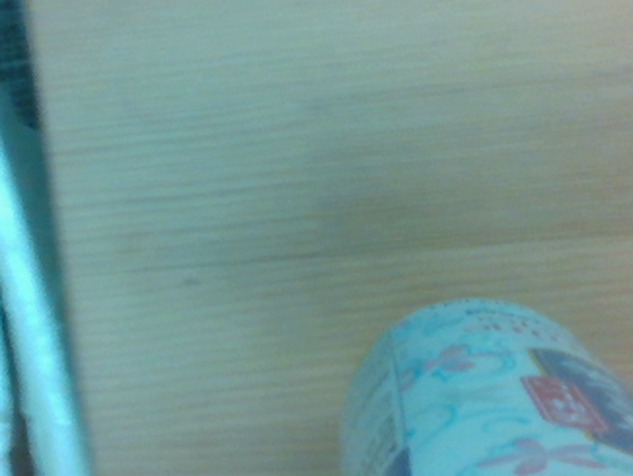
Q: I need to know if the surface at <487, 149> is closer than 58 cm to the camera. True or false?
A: True
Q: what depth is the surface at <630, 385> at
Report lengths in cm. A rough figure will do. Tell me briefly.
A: The surface at <630, 385> sits about 31 cm away.
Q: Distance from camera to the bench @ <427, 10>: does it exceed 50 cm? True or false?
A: False
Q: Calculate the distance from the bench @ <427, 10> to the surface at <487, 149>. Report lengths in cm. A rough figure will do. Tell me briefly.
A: Around 4 cm.
